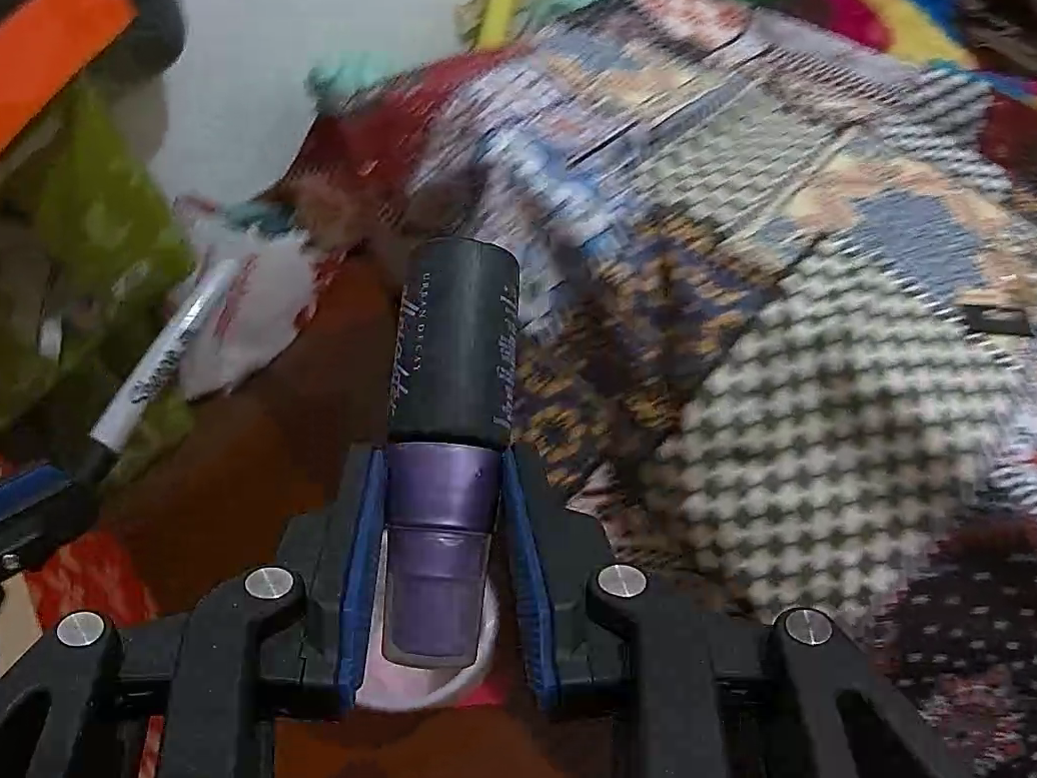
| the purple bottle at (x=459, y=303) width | 0.022 m |
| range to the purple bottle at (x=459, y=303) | 0.124 m |
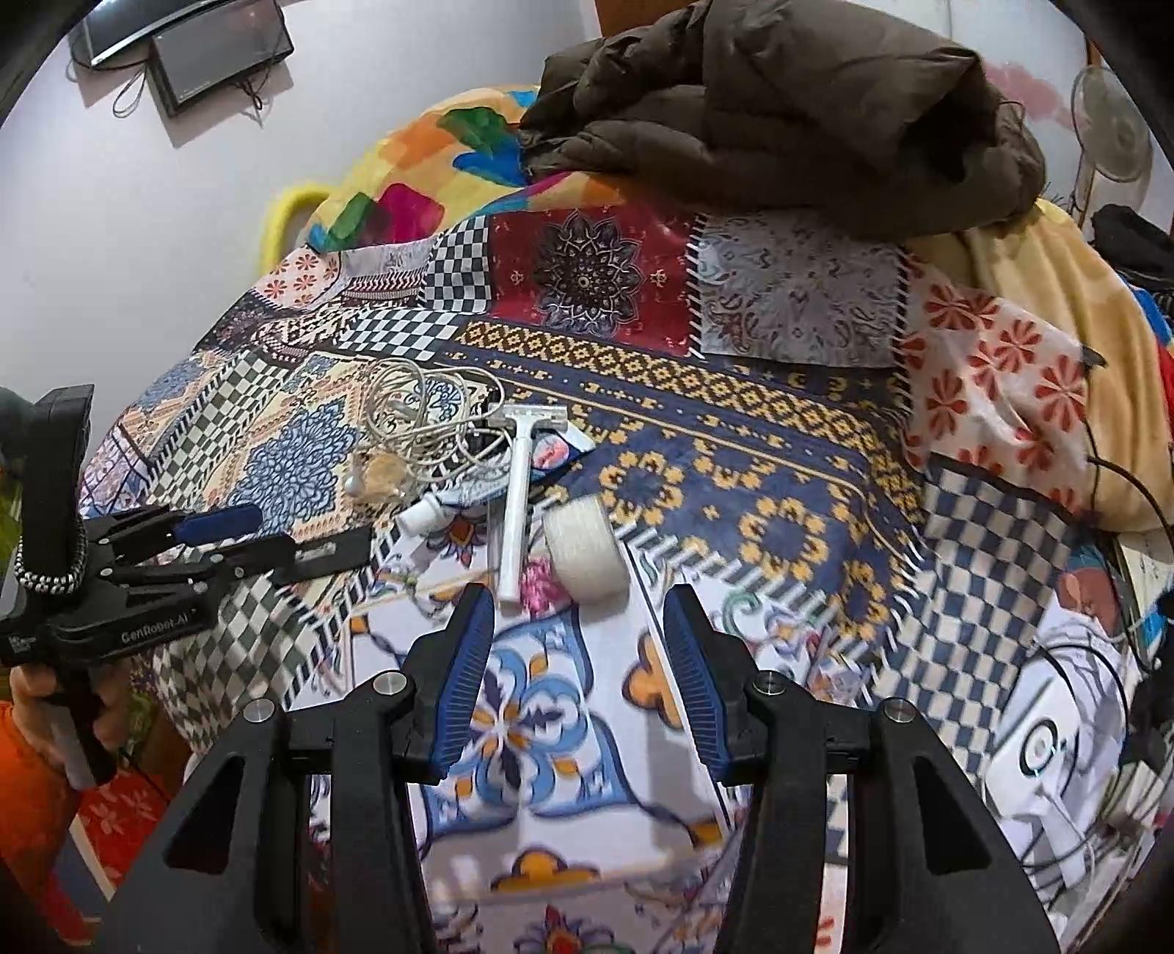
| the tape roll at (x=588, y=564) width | 0.025 m |
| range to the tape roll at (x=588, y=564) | 0.163 m |
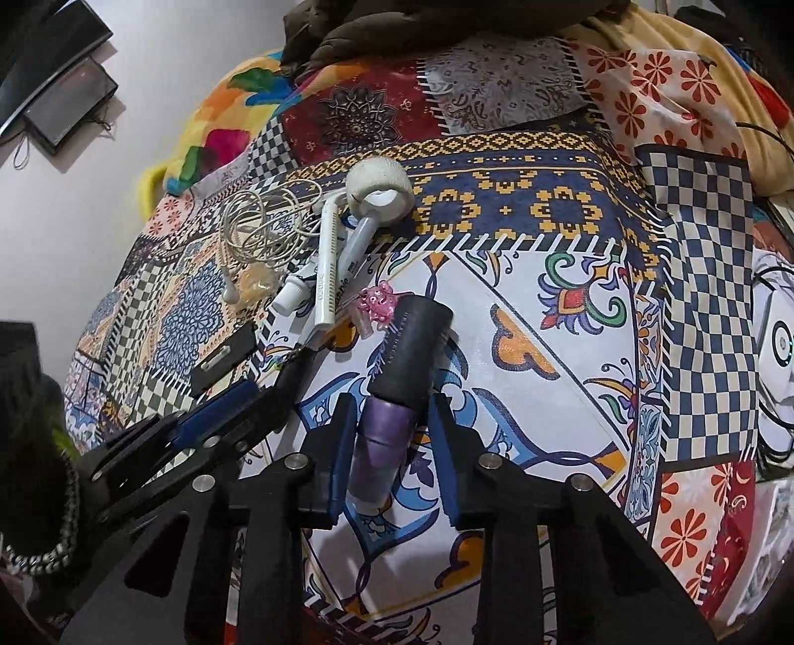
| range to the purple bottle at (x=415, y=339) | 0.119 m |
